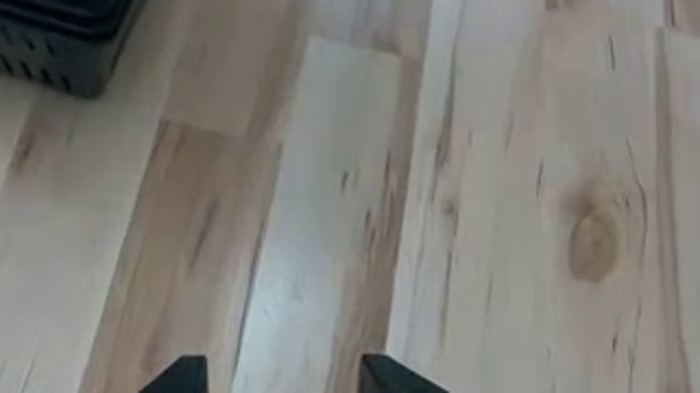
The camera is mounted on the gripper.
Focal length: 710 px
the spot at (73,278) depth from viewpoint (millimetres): 209
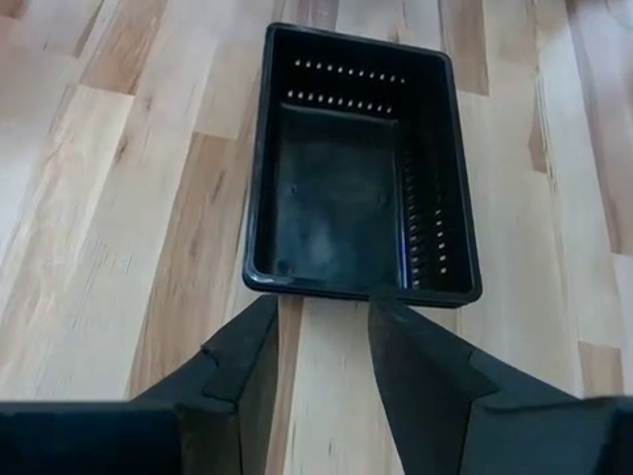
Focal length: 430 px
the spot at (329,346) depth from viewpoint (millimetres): 249
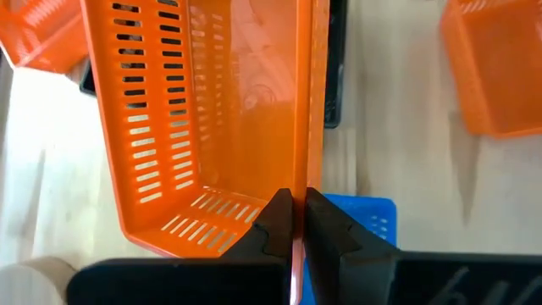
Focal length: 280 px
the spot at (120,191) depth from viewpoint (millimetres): 152
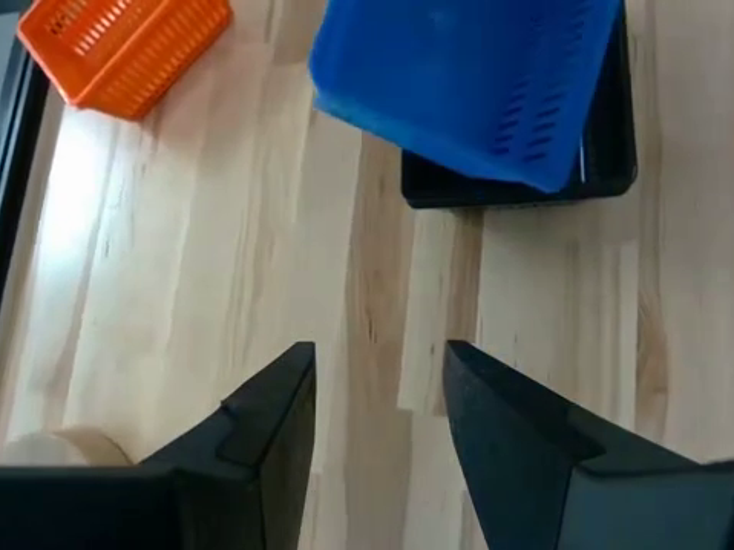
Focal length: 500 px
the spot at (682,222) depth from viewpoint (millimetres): 292
